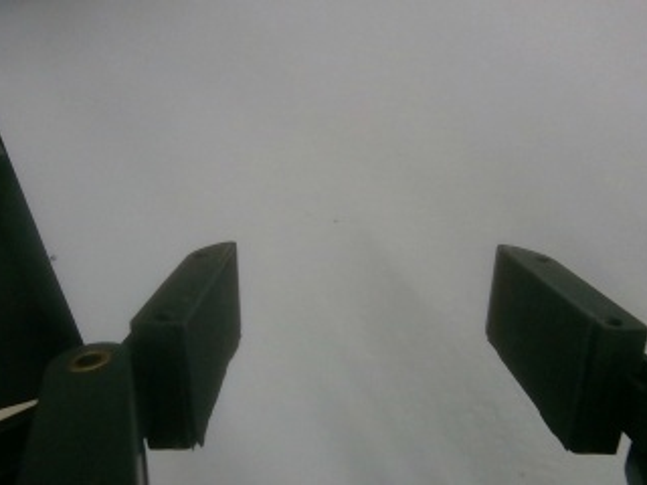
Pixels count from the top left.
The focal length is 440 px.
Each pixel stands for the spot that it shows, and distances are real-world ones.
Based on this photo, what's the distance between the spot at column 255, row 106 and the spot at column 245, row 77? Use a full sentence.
Taking depth into account, the spot at column 255, row 106 and the spot at column 245, row 77 are 0.023m apart.
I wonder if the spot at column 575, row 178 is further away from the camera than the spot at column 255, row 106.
No
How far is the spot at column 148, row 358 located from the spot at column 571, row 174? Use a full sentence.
The distance separating the spot at column 148, row 358 and the spot at column 571, row 174 is roughly 0.216m.
